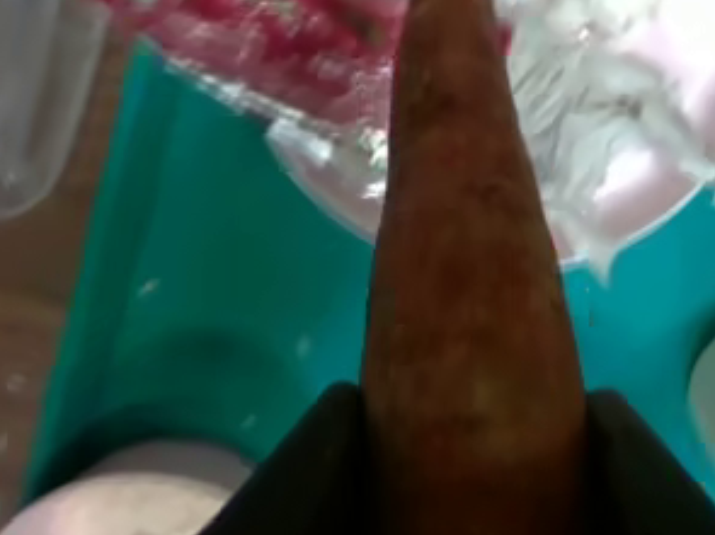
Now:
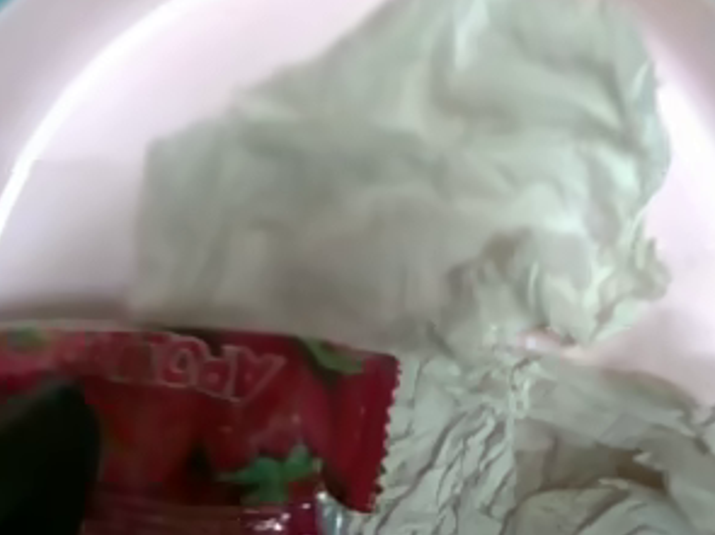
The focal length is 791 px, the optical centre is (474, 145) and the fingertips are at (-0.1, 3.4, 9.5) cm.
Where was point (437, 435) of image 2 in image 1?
[527, 71]
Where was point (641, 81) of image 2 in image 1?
out of view
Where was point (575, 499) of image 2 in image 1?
[594, 109]
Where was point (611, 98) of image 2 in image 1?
out of view
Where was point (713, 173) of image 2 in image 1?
out of view
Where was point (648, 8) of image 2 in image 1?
out of view
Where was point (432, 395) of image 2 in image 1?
[528, 51]
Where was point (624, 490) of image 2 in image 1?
[618, 113]
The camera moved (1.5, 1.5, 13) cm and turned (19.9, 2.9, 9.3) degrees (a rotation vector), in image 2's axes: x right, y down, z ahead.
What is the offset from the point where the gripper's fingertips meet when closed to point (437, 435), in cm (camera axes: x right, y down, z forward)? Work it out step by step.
Match in image 1: (527, 71)
Lens distortion: small
With the camera's turn undone = (527, 71) rotated by (-19.9, -2.9, -9.3) degrees = (497, 344)
Shift in y = 344 − 435 = -91 px
Pixels from centre = 344 − 145 = 199 px
Depth = (focal length × move down − pixels from centre × move ahead) / shift = (791 × 1.5 − 199 × 13) / (-91) = (1186.5 − 2587) / (-91) = -1400.5 / (-91) = 15.4 cm
Right of the camera = (x − centre x) × depth / focal length = (437 − 474) × 15.4 / 791 = -0.7 cm
Down from the camera = (y − centre y) × depth / focal length = (435 − 145) × 15.4 / 791 = 5.6 cm
Offset = (right, down, depth) − fingertips = (-0.7, 5.6, 15.4) − (-0.1, 3.4, 9.5) = (-0.6, 2.2, 5.9) cm
Between the fingers? no
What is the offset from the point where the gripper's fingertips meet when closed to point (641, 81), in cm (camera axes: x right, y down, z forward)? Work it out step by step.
Match in image 1: out of view, so can't triangulate
Depth by eye ≈ 16.9 cm
Right of the camera = (x − centre x) × depth / focal length = (641 − 474) × 16.9 / 791 = 3.6 cm
Down from the camera = (y − centre y) × depth / focal length = (81 − 145) × 16.9 / 791 = -1.4 cm
Offset = (right, down, depth) − fingertips = (3.6, -1.4, 16.9) − (-0.1, 3.4, 9.5) = (3.7, -4.8, 7.4) cm
Between the fingers? no
